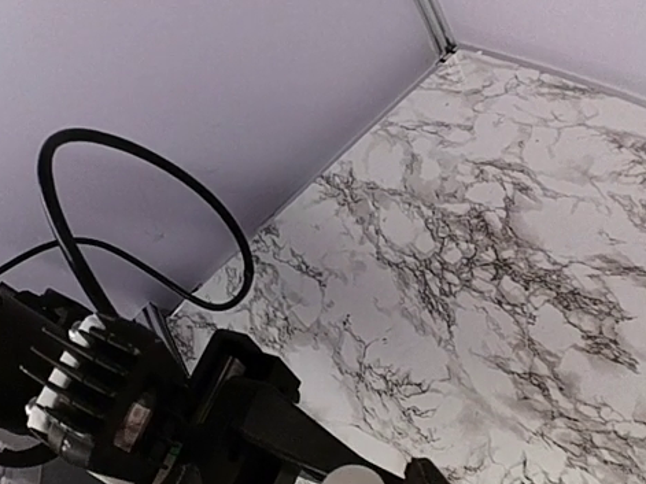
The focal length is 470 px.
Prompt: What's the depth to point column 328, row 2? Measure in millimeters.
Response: It's roughly 709mm from the lens.

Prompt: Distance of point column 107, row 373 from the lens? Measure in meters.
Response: It's 0.091m away.

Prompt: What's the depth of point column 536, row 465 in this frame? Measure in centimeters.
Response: That's 36.9cm.

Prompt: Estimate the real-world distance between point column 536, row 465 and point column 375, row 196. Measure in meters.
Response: It's about 0.424m.

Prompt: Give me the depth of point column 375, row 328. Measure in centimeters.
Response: About 54.7cm.

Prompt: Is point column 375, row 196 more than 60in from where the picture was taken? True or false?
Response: False.

